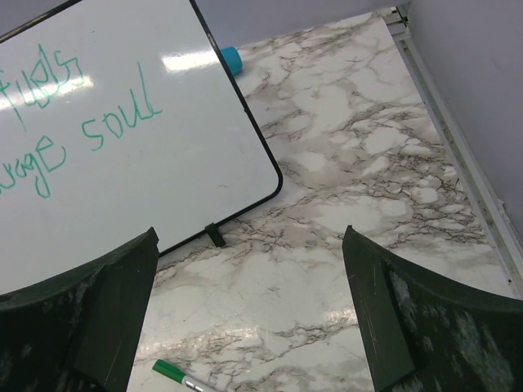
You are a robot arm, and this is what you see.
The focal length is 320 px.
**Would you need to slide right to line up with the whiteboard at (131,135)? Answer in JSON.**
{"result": false}

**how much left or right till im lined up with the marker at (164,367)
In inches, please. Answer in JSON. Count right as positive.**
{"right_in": -4.2}

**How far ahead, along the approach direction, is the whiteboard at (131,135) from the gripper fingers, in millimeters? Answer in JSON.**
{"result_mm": 217}

